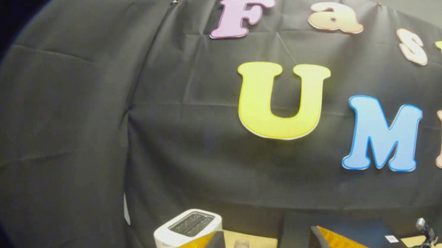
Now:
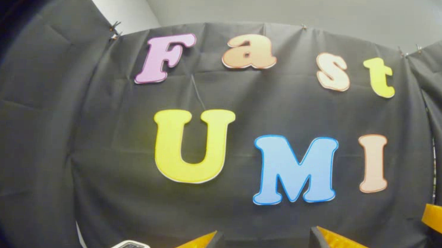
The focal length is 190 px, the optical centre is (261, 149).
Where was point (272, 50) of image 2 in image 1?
[356, 18]
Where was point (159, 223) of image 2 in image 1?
[234, 188]
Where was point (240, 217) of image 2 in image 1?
[325, 182]
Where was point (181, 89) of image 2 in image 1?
[266, 45]
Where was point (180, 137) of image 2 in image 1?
[270, 89]
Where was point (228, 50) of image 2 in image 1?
[313, 13]
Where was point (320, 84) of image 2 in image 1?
[404, 55]
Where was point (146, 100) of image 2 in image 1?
[224, 54]
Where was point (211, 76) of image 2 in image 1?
[298, 34]
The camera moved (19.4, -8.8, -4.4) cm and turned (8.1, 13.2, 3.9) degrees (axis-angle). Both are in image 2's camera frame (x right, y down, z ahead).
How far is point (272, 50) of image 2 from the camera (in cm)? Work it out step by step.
Match in image 1: (356, 18)
Lens distortion: too large to triangulate
Depth ≈ 86.3 cm
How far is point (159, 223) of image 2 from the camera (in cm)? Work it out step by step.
Match in image 1: (234, 188)
Lens distortion: too large to triangulate
Depth ≈ 70.2 cm
